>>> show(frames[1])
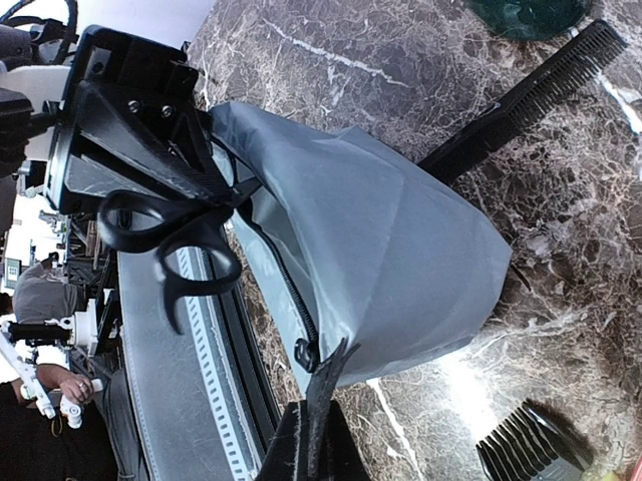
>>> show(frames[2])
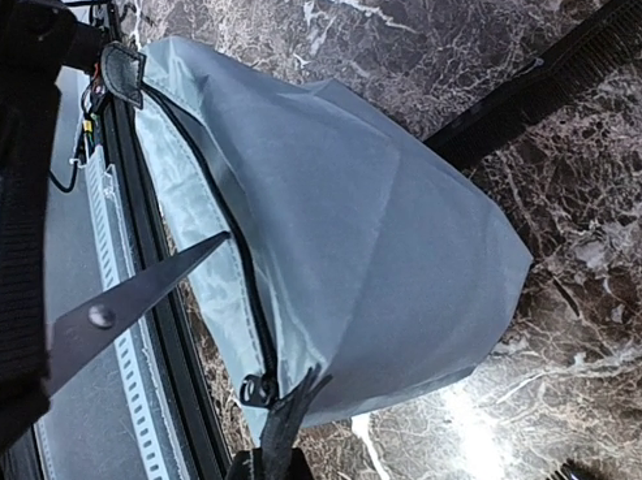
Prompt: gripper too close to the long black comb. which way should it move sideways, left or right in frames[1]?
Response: left

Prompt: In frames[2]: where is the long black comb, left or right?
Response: right

